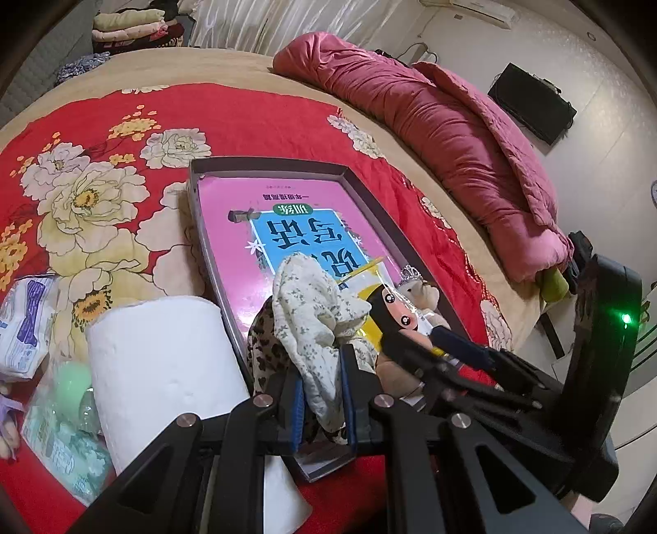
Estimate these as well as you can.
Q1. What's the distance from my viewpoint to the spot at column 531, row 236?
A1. Approximately 42 cm.

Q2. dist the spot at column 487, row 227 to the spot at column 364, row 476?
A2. Approximately 62 cm.

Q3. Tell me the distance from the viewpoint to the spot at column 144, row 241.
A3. Approximately 18 cm.

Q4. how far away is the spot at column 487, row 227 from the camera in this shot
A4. Approximately 54 cm.

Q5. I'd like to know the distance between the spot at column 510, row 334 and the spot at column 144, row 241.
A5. Approximately 54 cm.

